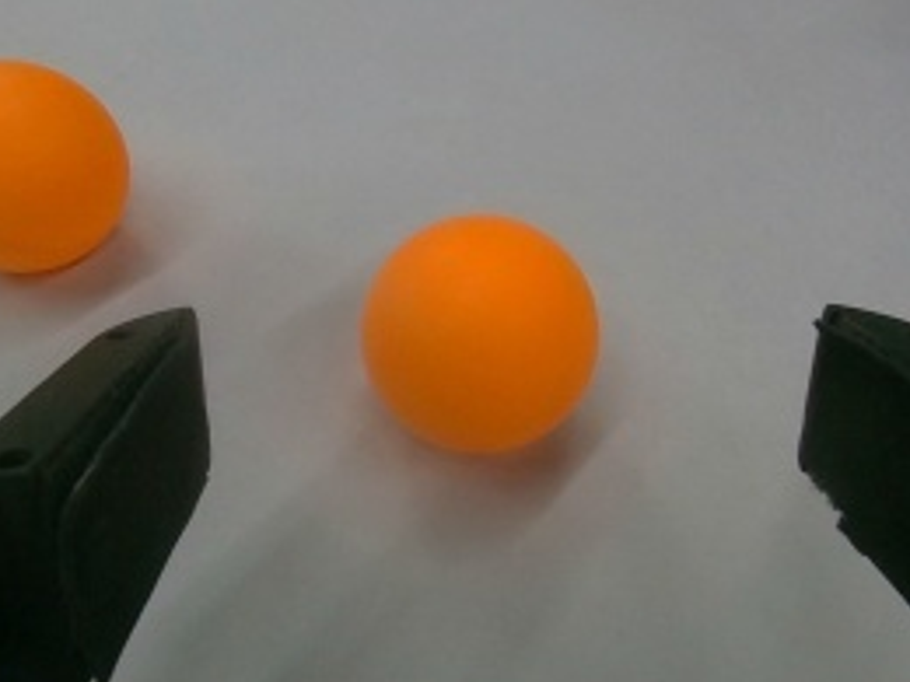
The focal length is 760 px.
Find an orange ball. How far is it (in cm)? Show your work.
Location: (8, 152)
Edges: (12, 61), (12, 271)
Size in pixels = 271 − 61 = 210 px
Actual size ≈ 3.8 cm
Distance = focal length × actual size ÷ size in pixels = 760 × 3.8 ÷ 210 = 13.8 cm
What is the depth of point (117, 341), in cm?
8.7
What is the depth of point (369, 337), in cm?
12.3
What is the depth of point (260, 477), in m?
0.131
